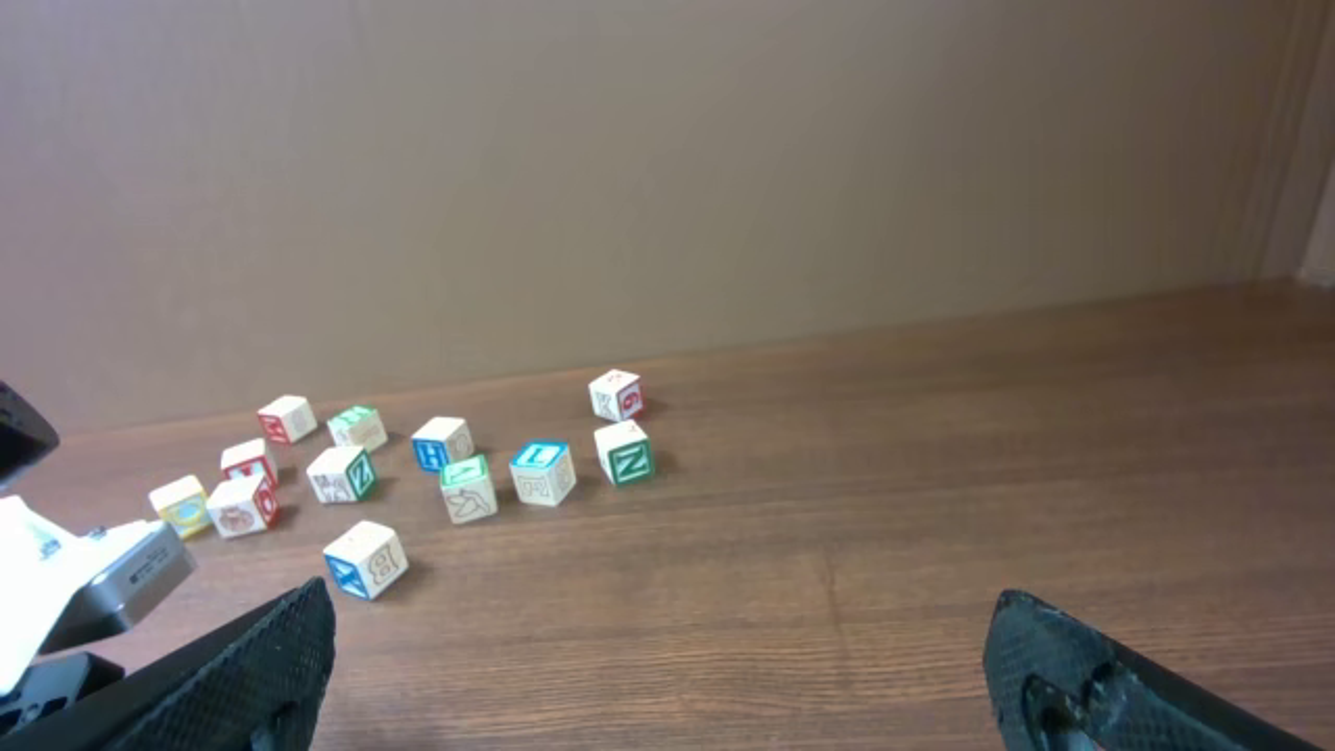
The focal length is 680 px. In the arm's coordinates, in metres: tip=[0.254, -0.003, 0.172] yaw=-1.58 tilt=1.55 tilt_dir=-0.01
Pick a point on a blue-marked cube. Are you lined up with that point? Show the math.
Blue-marked cube: pixel (443, 441)
Spot straight below the gripper: below the picture
Gap right in the picture ≈ -0.185 m
Gap up in the picture ≈ 0.350 m
Picture right, in the arm's axes = (cos(yaw), sin(yaw)) = (cos(-1.58), sin(-1.58)) = (-0.009, -1.000)
Picture up, in the arm's axes = (-sin(yaw), cos(yaw)) = (1.000, -0.009)
Move = gap right × picture right + gap up × picture up = -0.185 × (-0.009, -1.000) + 0.350 × (1.000, -0.009) = (0.352, 0.182) m
Goal = tip + move = (0.254, -0.003) + (0.352, 0.182) = (0.606, 0.179) m
Distance to move = √(0.352² + 0.182²) = 0.396 m
Lined up (within 0.02 m)? 0.396 ≥ 0.02, so no
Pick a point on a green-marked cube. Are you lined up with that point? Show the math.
Green-marked cube: pixel (622, 441)
Spot straight below the gripper: below the picture
Gap right in the picture ≈ -0.050 m
Gap up in the picture ≈ 0.317 m
Picture right, in the arm's axes = (cos(yaw), sin(yaw)) = (cos(-1.58), sin(-1.58)) = (-0.009, -1.000)
Picture up, in the arm's axes = (-sin(yaw), cos(yaw)) = (1.000, -0.009)
Move = gap right × picture right + gap up × picture up = -0.050 × (-0.009, -1.000) + 0.317 × (1.000, -0.009) = (0.317, 0.047) m
Goal = tip + move = (0.254, -0.003) + (0.317, 0.047) = (0.571, 0.044) m
Distance to move = √(0.317² + 0.047²) = 0.320 m
Lined up (within 0.02 m)? 0.320 ≥ 0.02, so no
